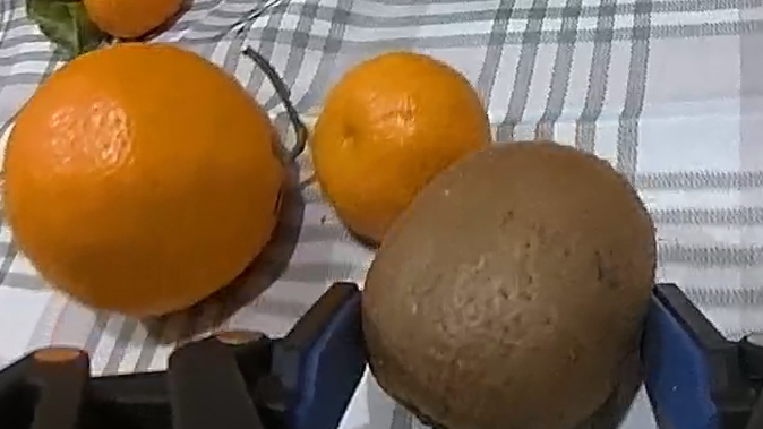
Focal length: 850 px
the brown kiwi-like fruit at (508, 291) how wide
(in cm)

That'd be about 4.3 centimetres.

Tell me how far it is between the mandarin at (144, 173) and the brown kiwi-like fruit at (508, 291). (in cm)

It's about 10.1 centimetres.

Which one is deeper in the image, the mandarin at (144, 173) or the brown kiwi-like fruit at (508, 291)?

My answer is the mandarin.

